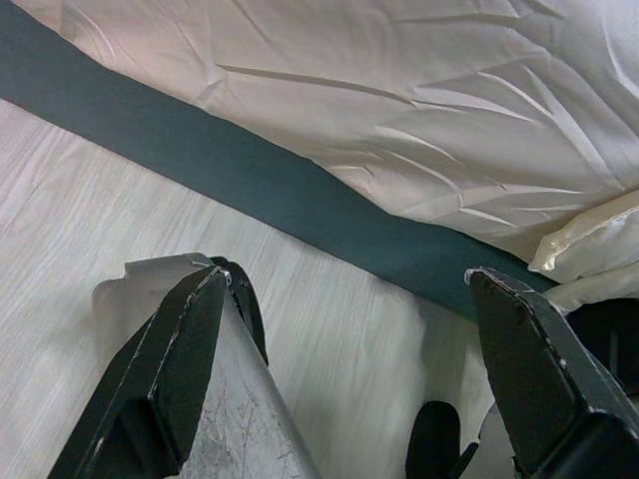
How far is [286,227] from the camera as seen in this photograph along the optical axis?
57.6cm

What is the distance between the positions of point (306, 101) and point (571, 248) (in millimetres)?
244

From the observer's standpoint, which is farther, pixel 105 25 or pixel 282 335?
pixel 282 335

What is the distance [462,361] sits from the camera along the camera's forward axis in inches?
26.08

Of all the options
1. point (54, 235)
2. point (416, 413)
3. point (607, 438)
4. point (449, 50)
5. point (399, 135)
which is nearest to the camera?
point (607, 438)

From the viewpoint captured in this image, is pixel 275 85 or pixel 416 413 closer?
pixel 275 85

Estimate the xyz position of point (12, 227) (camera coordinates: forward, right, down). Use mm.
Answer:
(456, -350, -12)

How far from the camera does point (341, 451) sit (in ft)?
1.789

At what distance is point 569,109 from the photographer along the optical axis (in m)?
0.259

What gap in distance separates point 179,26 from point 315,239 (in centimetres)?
34.8

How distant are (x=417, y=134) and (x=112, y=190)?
398mm

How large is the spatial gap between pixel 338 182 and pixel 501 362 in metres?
0.350

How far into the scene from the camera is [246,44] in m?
0.295

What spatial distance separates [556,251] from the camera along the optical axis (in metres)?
0.337

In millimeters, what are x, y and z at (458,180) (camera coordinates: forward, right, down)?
(330, 112, -47)

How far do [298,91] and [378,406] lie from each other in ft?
1.502

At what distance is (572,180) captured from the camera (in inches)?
11.69

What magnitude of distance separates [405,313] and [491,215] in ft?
1.072

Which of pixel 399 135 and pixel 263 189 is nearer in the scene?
pixel 399 135

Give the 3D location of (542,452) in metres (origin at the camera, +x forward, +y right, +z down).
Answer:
(0.073, 0.040, 0.039)

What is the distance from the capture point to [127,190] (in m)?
0.521

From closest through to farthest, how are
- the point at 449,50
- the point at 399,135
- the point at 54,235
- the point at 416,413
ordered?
the point at 449,50
the point at 399,135
the point at 54,235
the point at 416,413

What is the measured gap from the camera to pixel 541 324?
0.079 meters
